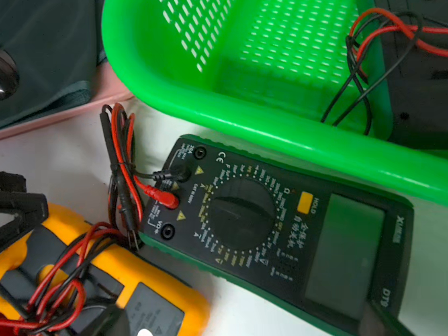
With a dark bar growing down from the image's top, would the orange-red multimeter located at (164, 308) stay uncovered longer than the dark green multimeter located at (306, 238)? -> yes
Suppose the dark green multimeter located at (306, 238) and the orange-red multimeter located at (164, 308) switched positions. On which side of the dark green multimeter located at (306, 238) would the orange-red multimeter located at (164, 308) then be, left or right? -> right
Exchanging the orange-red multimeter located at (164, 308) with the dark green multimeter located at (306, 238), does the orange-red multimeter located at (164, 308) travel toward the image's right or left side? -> right
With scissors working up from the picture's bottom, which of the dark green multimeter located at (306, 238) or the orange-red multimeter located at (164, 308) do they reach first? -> the orange-red multimeter
